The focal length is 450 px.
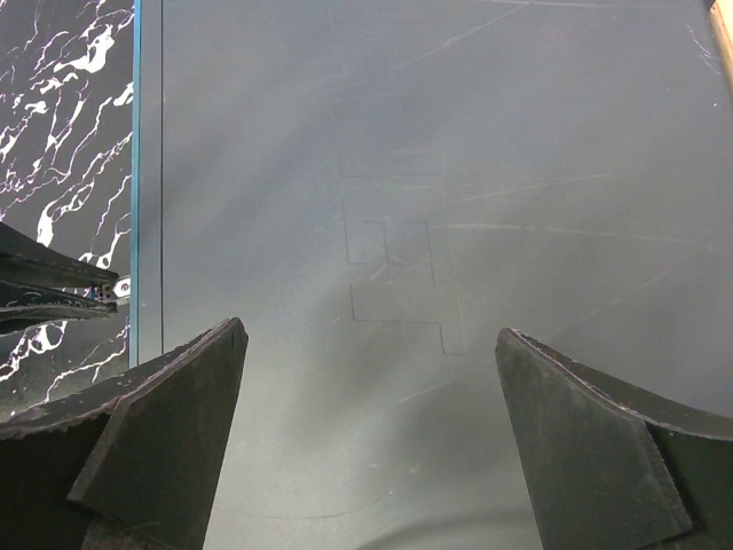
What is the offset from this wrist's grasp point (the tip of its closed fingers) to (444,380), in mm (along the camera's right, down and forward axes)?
(33, 23, 39)

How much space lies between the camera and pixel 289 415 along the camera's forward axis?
20.4 cm

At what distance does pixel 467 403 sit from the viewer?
18.5 cm

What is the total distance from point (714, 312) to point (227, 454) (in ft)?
0.696

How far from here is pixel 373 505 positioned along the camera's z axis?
0.187 meters

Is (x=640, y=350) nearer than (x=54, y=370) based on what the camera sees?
Yes

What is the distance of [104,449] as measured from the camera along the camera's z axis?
0.240 ft

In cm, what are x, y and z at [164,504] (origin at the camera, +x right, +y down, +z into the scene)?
(-4.4, 4.7, 9.4)

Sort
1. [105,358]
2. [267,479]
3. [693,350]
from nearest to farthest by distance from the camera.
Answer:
1. [693,350]
2. [267,479]
3. [105,358]

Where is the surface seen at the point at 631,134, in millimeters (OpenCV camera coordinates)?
(109, -61, 185)

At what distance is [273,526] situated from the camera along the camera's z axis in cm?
19.7

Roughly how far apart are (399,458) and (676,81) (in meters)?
0.195

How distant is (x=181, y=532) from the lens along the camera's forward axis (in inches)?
3.99

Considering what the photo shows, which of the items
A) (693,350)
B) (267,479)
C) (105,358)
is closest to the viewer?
(693,350)

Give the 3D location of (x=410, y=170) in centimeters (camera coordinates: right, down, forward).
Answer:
(1.8, -5.1, 20.9)

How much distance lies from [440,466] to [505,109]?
0.519 ft

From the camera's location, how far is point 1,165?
0.344 meters

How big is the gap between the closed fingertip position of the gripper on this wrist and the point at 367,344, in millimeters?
52

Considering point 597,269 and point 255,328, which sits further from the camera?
point 255,328

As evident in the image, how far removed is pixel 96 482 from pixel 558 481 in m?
0.091

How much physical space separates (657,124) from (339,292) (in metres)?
0.152

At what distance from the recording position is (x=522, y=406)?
12.3cm

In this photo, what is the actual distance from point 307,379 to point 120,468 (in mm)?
128

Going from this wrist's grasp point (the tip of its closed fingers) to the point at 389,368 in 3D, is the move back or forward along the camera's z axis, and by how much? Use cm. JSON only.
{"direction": "forward", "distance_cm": 4.6}

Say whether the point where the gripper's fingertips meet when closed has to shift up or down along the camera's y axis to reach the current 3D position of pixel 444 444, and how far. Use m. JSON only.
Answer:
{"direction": "down", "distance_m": 0.048}

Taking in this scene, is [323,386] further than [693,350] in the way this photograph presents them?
Yes

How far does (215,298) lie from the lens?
22.4 cm
